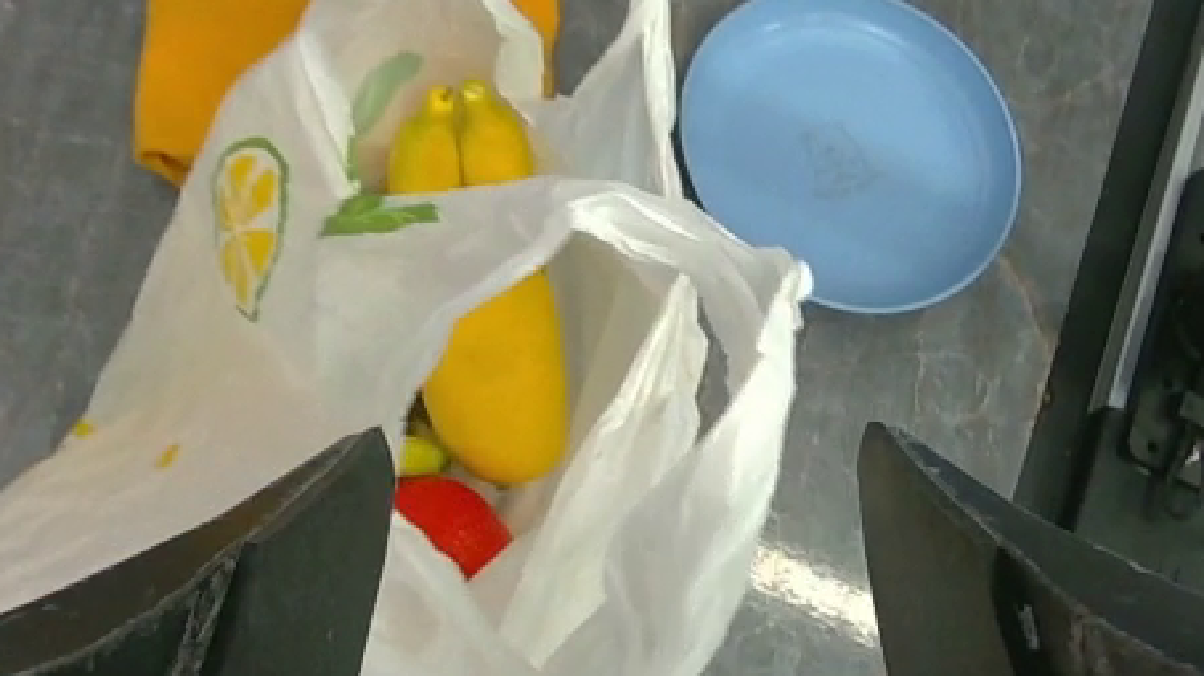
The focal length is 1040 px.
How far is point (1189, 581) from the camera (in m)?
0.56
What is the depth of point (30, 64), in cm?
52.9
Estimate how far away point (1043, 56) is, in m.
0.65
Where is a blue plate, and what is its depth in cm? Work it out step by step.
Position in the image: (849, 139)
Edge pixels: (718, 29), (993, 258)
Size in pixels = √((993 - 718)² + (258 - 29)²) = 358 px
True size ≈ 20.0 cm
Distance = focal length · true size / size in pixels = 1040 · 20.0 / 358 = 58.1 cm
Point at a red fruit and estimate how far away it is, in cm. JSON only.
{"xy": [454, 518], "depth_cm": 42.6}
